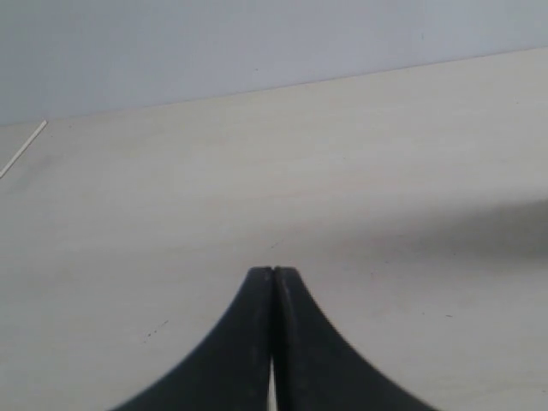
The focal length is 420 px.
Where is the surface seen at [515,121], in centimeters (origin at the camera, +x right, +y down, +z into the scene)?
(27.6, -7.4, 48.4)

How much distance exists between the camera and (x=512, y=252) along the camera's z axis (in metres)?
0.33

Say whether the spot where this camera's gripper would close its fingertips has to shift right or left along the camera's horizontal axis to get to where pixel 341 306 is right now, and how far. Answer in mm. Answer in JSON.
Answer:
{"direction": "right", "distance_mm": 50}

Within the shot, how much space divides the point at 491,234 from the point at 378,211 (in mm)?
94

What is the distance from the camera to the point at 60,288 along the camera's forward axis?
1.235 feet

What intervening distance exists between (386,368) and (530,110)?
38.1 cm

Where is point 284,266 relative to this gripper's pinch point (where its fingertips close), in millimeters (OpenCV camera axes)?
(9, 36, 237)

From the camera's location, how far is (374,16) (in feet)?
1.98

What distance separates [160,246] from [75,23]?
38.3 centimetres

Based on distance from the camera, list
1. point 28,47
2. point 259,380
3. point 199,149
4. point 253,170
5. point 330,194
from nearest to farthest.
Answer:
point 259,380 → point 330,194 → point 253,170 → point 199,149 → point 28,47

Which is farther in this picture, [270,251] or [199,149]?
[199,149]

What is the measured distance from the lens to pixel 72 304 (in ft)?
1.18

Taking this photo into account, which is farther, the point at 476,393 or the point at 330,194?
the point at 330,194

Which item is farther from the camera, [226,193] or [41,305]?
[226,193]

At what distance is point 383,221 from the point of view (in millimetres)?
383

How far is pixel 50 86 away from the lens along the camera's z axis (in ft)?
2.14

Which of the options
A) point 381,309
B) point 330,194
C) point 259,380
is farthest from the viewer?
point 330,194

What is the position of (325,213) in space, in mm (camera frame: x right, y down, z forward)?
(51, 26, 404)

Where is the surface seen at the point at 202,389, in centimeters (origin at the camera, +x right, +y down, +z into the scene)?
(-1.0, 3.0, 6.3)

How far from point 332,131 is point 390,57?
201 mm

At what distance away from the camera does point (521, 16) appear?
2.017 feet

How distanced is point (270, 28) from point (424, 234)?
0.39 meters

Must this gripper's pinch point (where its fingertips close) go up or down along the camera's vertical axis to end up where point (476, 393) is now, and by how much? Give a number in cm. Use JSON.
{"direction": "down", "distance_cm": 9.1}

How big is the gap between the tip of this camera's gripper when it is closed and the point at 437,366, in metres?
0.20

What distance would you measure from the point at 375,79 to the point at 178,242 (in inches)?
15.72

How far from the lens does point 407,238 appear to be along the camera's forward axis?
0.36 meters

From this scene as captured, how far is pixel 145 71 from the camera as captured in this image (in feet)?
2.11
